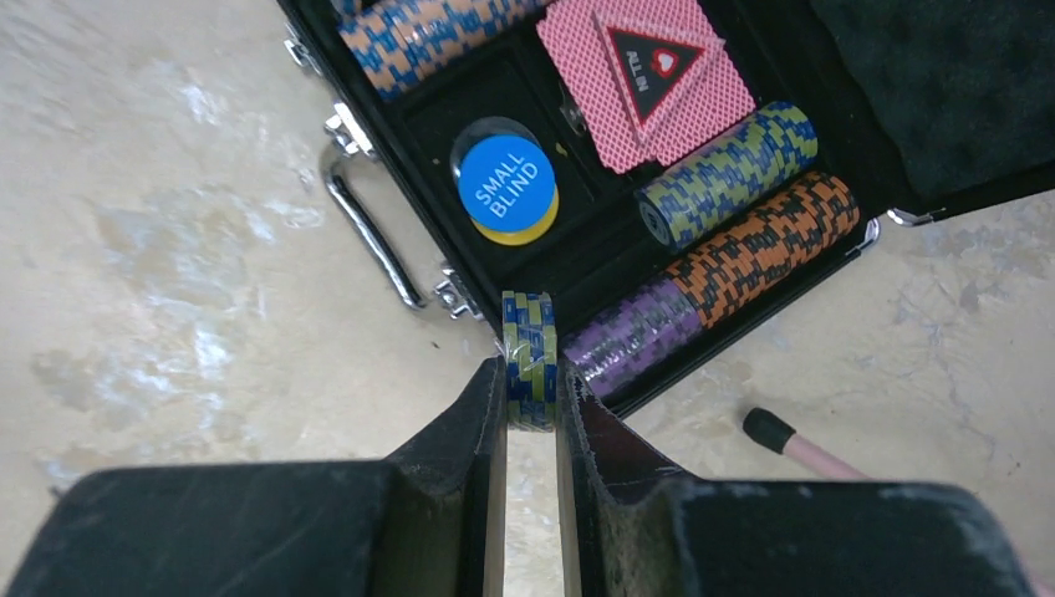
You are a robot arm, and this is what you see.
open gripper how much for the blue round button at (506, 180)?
around 5.0 centimetres
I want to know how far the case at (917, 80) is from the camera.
around 26.0 centimetres
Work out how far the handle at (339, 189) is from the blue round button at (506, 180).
around 9.0 centimetres
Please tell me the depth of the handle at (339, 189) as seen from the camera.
around 28.7 centimetres
